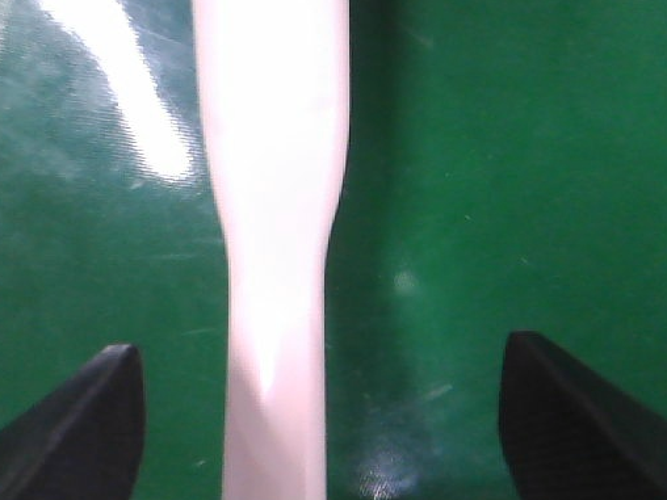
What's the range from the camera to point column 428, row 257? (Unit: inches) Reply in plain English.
The depth of point column 428, row 257 is 8.7in.

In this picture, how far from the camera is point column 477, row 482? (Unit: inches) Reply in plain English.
Point column 477, row 482 has a depth from the camera of 9.1in.

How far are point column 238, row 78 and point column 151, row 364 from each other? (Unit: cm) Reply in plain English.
Going straight from point column 238, row 78 to point column 151, row 364 covers 11.2cm.

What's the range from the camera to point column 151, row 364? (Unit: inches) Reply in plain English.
Point column 151, row 364 has a depth from the camera of 8.8in.

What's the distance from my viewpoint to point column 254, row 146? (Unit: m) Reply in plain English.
Point column 254, row 146 appears at a camera distance of 0.158m.

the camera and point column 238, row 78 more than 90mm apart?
yes

